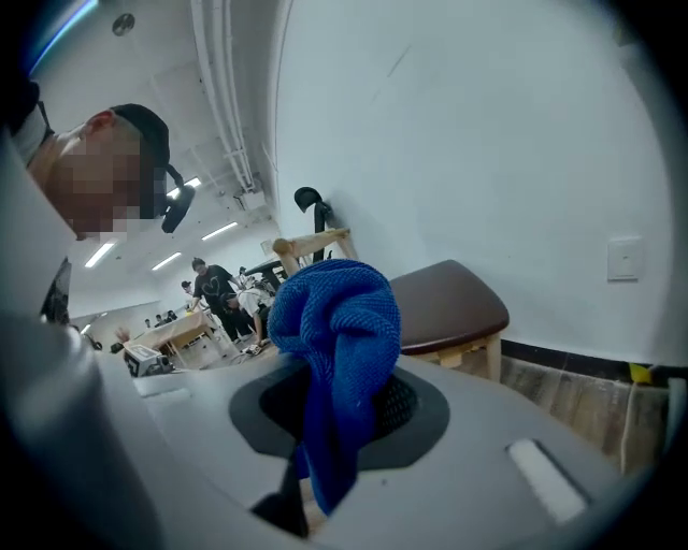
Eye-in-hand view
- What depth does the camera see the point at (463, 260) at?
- Depth: 49 centimetres.
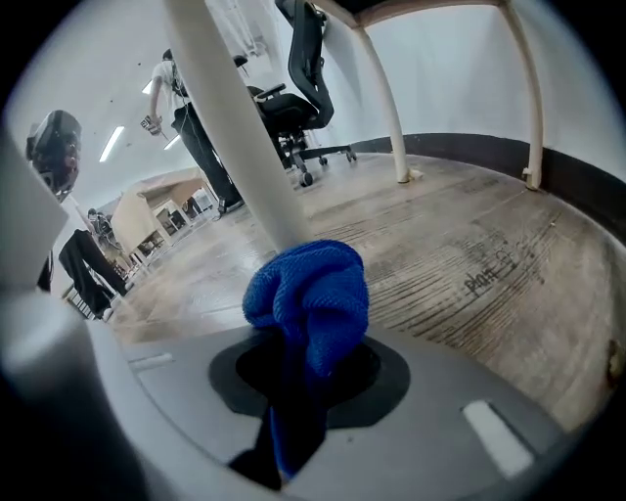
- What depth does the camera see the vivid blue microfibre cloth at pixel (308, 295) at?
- Depth: 7 centimetres.
